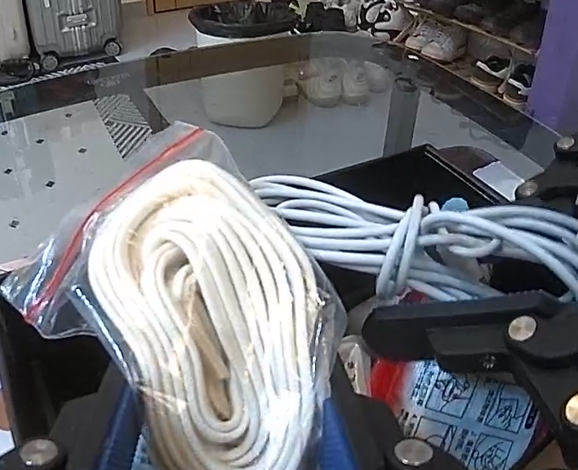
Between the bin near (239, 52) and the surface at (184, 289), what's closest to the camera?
surface at (184, 289)
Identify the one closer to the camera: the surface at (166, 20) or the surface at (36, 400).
surface at (36, 400)
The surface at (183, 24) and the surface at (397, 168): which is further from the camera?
surface at (183, 24)
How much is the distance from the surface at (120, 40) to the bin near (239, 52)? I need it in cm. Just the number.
142.1
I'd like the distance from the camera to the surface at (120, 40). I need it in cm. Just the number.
170.9
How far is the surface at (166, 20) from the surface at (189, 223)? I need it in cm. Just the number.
222.6
